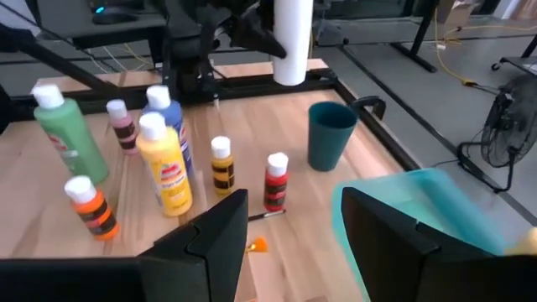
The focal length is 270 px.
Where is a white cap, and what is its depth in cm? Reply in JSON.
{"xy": [79, 188], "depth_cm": 31.5}
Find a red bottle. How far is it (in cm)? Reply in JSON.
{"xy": [278, 159], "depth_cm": 37.0}
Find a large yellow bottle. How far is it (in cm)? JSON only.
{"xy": [157, 141], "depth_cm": 32.1}
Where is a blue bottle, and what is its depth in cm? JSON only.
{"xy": [163, 105], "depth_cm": 36.5}
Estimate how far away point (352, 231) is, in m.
0.094
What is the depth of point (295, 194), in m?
0.455
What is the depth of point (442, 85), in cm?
263.8
